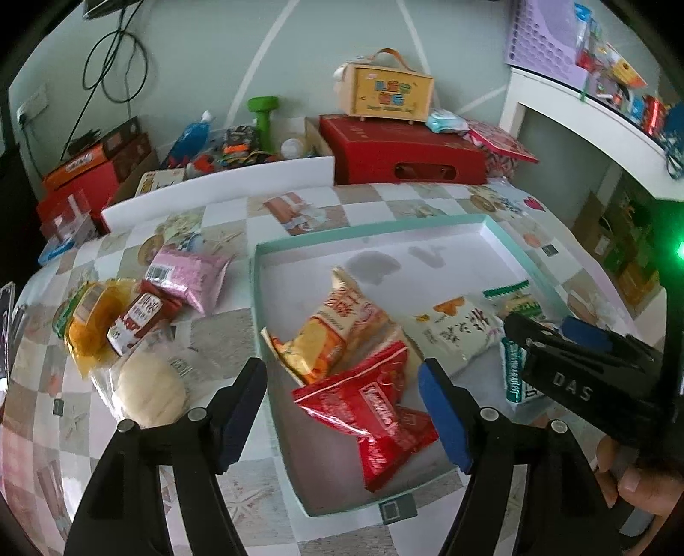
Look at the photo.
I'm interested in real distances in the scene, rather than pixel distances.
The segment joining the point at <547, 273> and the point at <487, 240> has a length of 3.8 in.
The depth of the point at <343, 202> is 13.4 in.
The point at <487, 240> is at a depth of 12.2 in.
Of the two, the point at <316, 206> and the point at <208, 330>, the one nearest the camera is the point at <208, 330>.
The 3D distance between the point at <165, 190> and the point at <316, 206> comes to 9.4 in.
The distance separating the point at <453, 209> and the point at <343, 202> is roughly 6.4 in.
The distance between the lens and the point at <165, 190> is 12.6 in.
